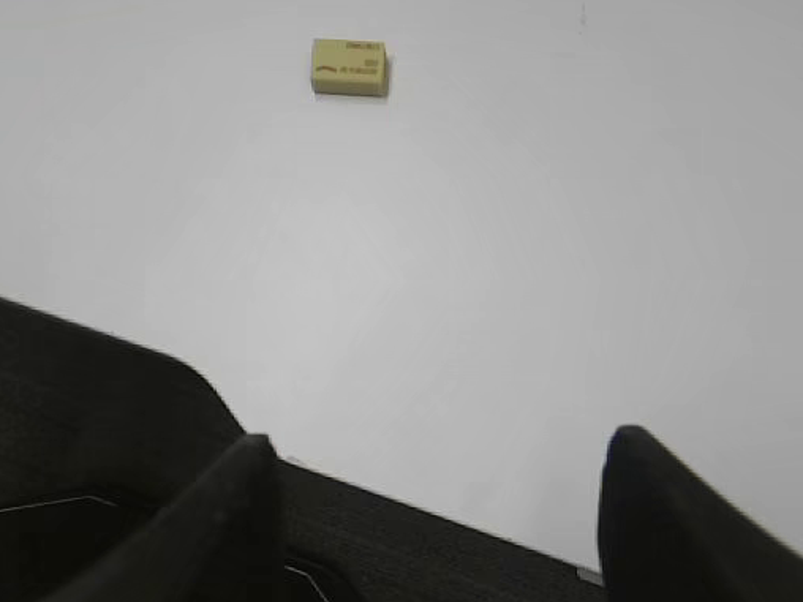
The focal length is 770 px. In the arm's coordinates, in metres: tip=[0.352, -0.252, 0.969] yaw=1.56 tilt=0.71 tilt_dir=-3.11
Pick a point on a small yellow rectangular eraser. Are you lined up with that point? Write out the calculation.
Small yellow rectangular eraser: pixel (348, 67)
Where the gripper would land if it went straight down: (452, 525)
Error right in the image ~ -0.042 m
Error up in the image ~ 0.195 m
Image right, in the arm's axes = (cos(yaw), sin(yaw)) = (cos(1.56), sin(1.56)) = (0.011, 1.000)
Image up, in the arm's axes = (-sin(yaw), cos(yaw)) = (-1.000, 0.011)
Move = error right * image right + error up * image up = -0.042 * (0.011, 1.000) + 0.195 * (-1.000, 0.011) = (-0.195, -0.040) m
New position = tip + move = (0.352, -0.252) + (-0.195, -0.040) = (0.157, -0.292) m
Distance to move = sqrt((-0.195)**2 + (-0.040)**2) = 0.199 m
Lined up (within 0.02 m)? 0.199 >= 0.02, so no
